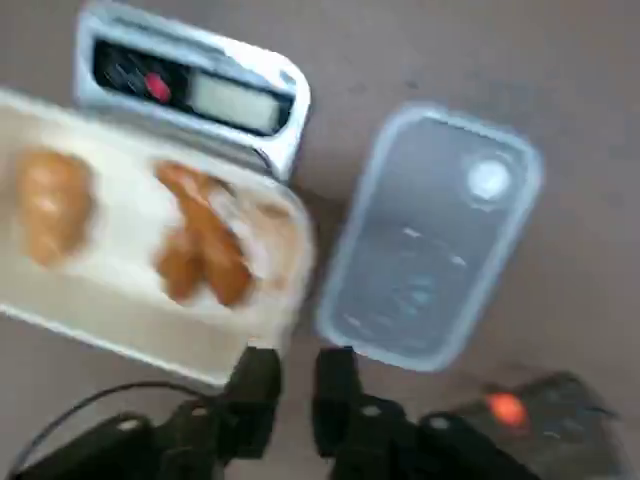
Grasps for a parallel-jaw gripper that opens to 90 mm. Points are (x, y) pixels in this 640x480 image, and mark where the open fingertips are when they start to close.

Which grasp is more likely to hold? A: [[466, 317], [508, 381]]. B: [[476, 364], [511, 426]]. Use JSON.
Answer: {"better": "B", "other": "finger_hits_object"}

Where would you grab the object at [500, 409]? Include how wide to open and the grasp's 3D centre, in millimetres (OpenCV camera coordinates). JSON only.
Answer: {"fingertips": [[474, 404], [523, 384]], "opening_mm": 41, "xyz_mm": [140, 120, 307]}

